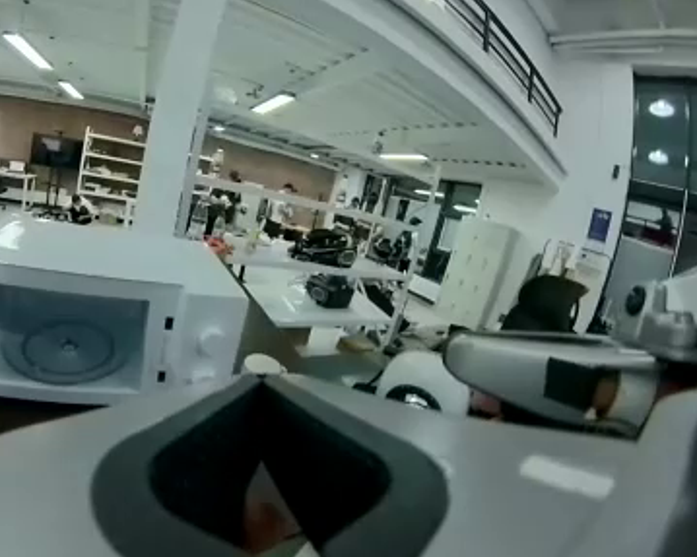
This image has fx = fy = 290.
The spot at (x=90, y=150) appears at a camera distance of 335.5 centimeters.
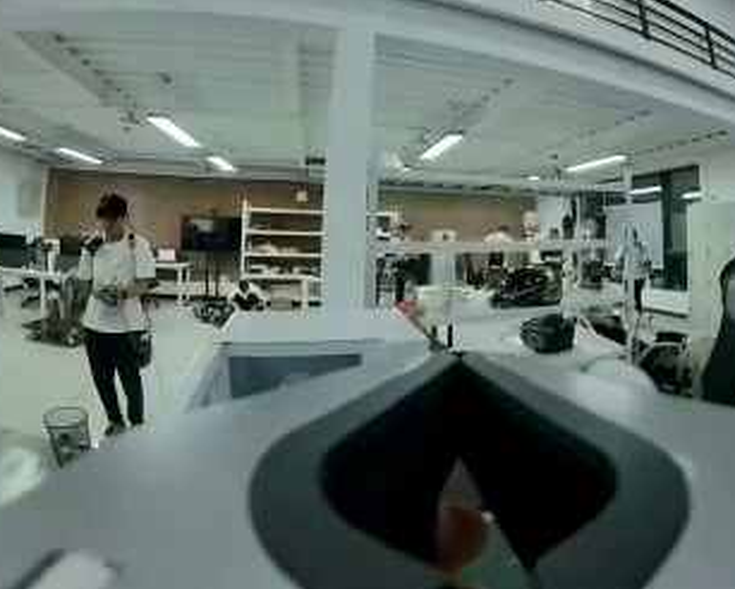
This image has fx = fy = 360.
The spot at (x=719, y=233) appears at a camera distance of 320.6 centimeters.
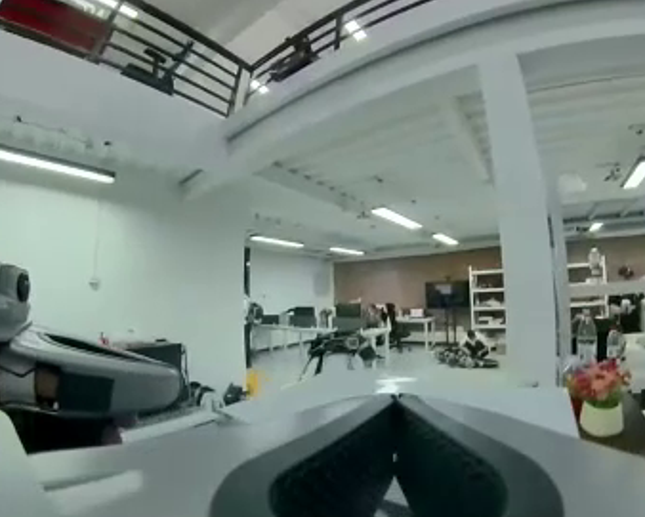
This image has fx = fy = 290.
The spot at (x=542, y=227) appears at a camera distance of 91.0 centimeters.
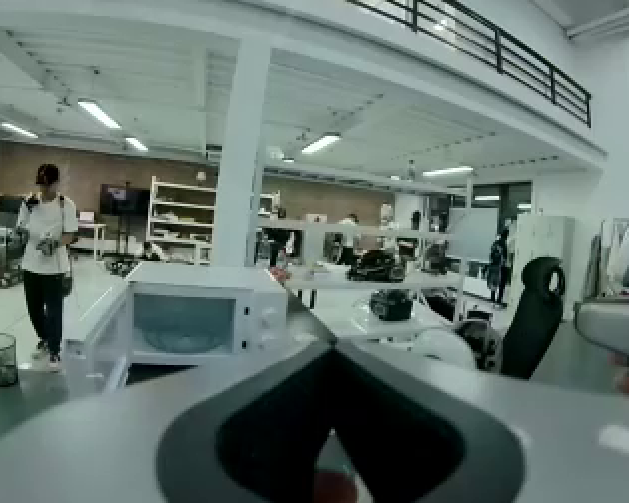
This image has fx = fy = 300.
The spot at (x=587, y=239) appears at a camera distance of 366.0 centimeters.
